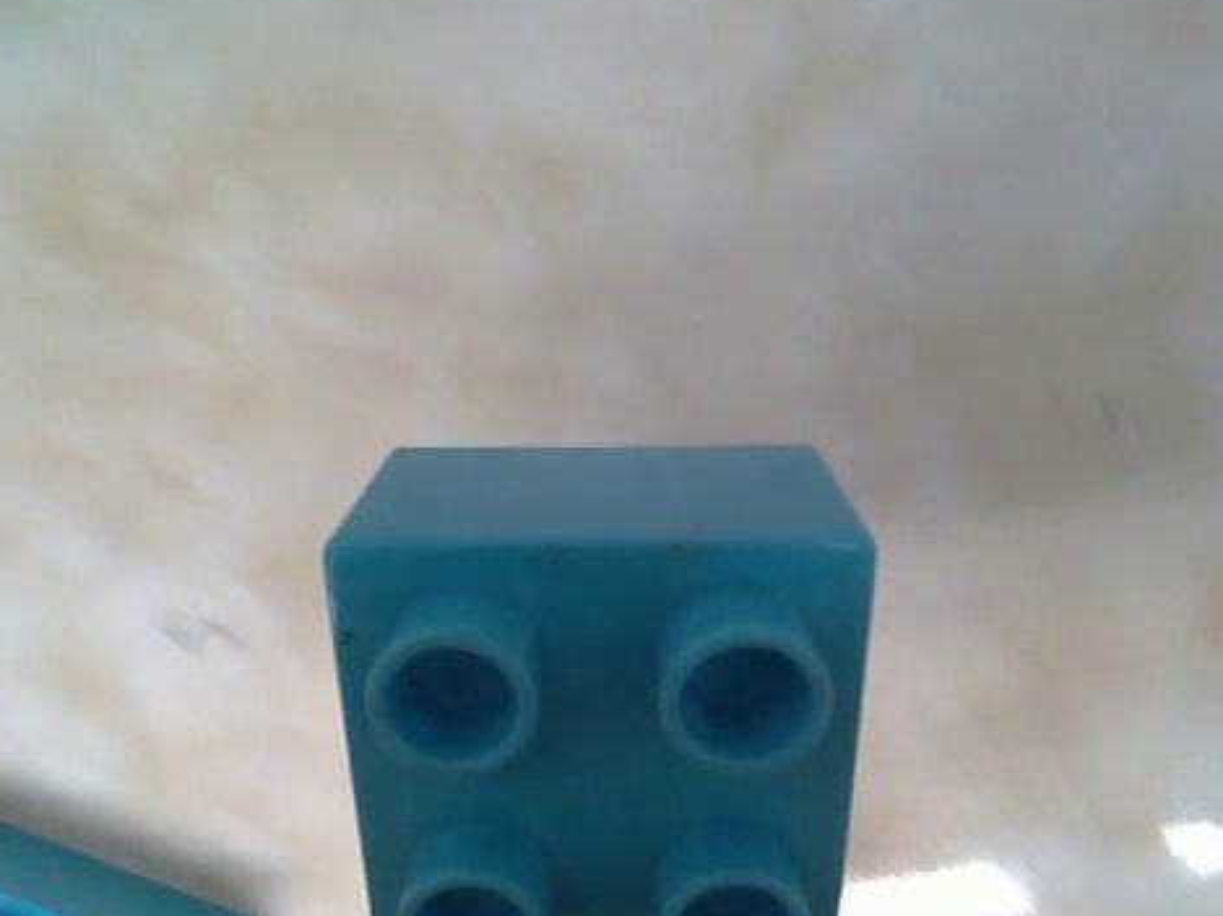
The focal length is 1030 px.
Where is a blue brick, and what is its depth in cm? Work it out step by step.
Position in the image: (599, 649)
Edges: (360, 828), (846, 828)
Span in the image = 846 − 360 = 486 px
Physical span ≈ 3.3 cm
Distance from the camera = focal length × physical span ÷ span in the image = 1030 × 3.3 ÷ 486 = 7.0 cm
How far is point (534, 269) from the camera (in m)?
0.160
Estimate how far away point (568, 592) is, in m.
0.063
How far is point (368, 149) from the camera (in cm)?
16.2
